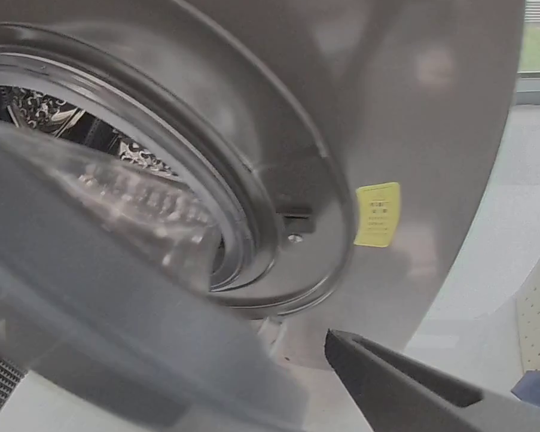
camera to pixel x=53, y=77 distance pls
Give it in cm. I'd estimate 12.2 centimetres.
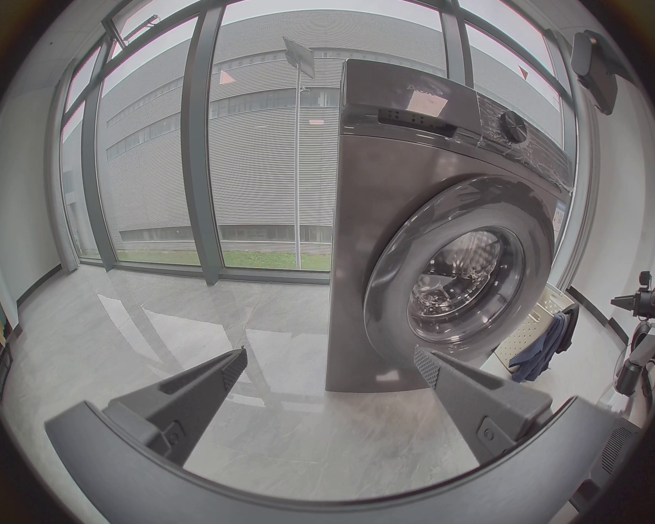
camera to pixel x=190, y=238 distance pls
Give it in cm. I'd estimate 105.5 centimetres.
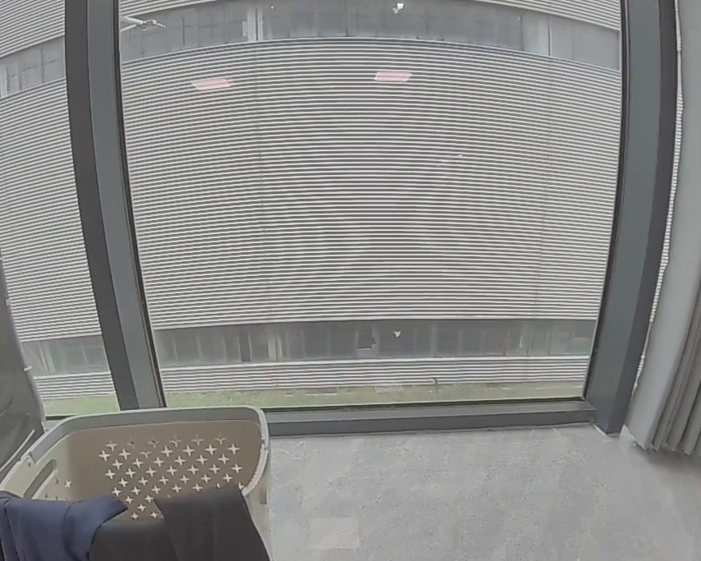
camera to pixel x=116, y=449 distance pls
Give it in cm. I'd estimate 63.5 centimetres.
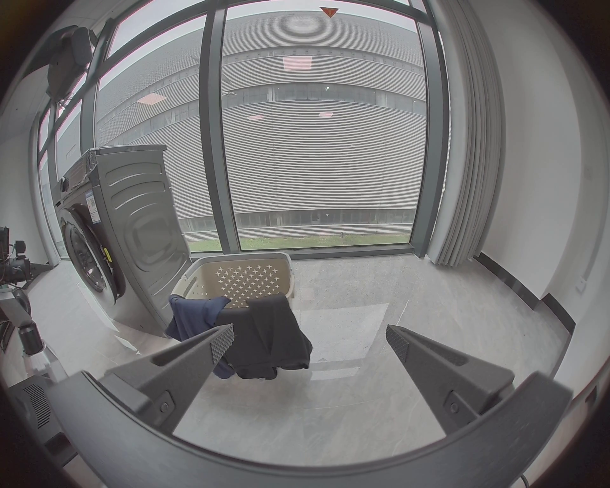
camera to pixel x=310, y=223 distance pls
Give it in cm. I'd estimate 118.9 centimetres.
